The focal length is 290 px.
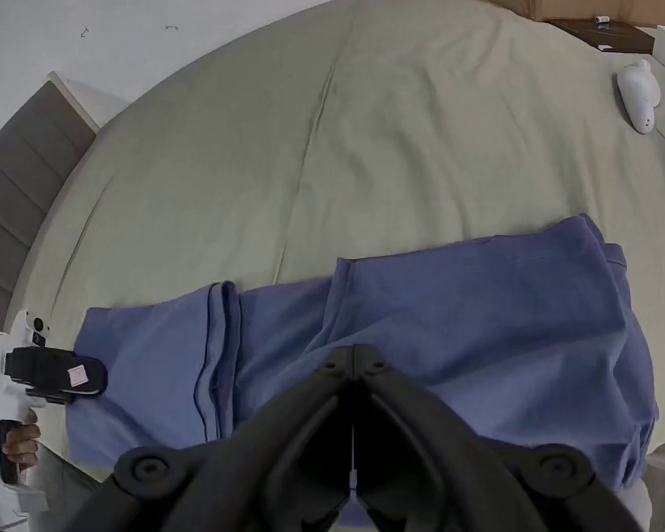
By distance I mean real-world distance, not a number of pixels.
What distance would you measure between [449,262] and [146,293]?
29.8 centimetres

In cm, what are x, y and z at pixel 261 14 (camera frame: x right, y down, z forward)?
(-25.8, -83.0, 72.2)

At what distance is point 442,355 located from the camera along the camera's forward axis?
0.527ft

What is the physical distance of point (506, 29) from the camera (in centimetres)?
31.4

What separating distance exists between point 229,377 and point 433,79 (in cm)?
37.2

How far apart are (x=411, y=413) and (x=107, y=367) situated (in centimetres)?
33.2

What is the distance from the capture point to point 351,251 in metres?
0.219

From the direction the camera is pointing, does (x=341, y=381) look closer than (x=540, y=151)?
Yes

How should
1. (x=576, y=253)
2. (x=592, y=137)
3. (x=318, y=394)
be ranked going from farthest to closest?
1. (x=592, y=137)
2. (x=576, y=253)
3. (x=318, y=394)

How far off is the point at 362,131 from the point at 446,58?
7.37 inches

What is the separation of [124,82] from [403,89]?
119.4 cm

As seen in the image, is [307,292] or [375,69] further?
[375,69]

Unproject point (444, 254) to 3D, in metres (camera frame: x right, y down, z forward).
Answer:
(0.075, -0.007, 0.188)

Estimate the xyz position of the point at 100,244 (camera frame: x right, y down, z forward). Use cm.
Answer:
(-37.5, -2.1, 37.9)

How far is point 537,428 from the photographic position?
0.117m

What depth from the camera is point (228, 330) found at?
212 mm

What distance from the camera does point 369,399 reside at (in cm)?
7.7

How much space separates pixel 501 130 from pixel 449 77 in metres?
0.118

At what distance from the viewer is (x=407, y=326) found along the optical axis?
175 millimetres

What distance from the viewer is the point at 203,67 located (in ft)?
2.265

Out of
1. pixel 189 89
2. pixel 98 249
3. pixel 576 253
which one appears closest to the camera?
pixel 576 253

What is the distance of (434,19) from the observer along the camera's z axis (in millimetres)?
393

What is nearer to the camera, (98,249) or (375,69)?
(375,69)
